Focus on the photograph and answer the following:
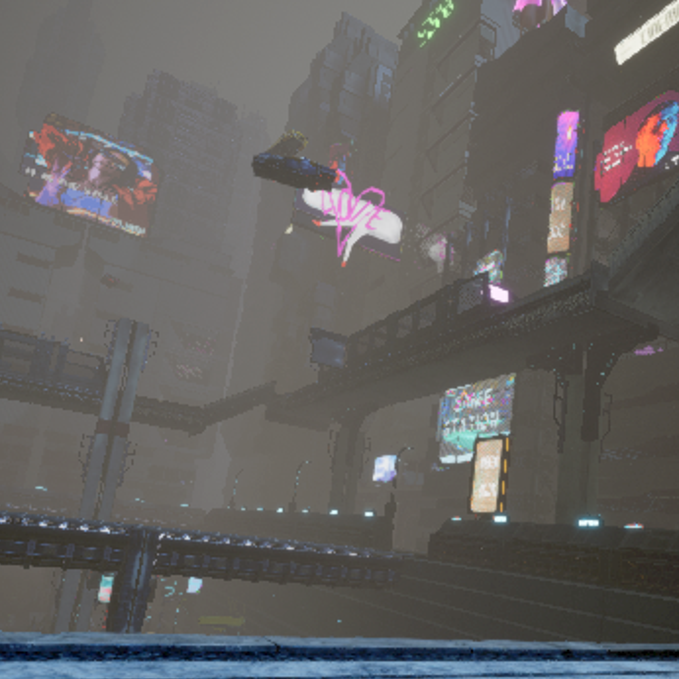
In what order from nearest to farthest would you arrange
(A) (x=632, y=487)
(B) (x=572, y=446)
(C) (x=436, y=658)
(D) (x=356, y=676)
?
(D) (x=356, y=676) < (C) (x=436, y=658) < (B) (x=572, y=446) < (A) (x=632, y=487)

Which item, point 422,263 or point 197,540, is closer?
point 197,540

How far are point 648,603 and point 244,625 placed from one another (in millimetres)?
41429

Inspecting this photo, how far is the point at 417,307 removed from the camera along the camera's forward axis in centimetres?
3897

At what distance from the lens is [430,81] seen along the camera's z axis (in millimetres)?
83738

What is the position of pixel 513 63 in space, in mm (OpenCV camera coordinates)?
(15504, -23385, 56551)

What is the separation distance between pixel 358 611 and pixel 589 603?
1787cm

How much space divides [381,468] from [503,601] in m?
44.9

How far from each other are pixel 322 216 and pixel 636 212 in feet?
137

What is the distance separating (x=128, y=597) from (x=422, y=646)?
26.2 m

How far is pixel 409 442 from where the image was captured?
64.8 m

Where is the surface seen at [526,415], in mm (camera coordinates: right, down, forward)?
(13760, 5561, 43752)

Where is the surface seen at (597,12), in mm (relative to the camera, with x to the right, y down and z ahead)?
(19579, -23945, 48252)

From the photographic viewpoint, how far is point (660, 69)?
40.8 metres

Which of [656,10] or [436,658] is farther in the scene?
[656,10]

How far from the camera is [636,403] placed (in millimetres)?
34915

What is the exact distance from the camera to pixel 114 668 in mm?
2495

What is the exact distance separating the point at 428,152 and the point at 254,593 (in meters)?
55.2

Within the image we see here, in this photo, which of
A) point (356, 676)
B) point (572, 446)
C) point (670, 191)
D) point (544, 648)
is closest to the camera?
point (356, 676)

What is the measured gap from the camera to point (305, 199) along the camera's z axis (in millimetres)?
74840

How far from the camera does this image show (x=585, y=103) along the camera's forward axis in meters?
46.3

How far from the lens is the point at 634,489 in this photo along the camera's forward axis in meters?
32.0

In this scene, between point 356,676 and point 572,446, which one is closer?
point 356,676
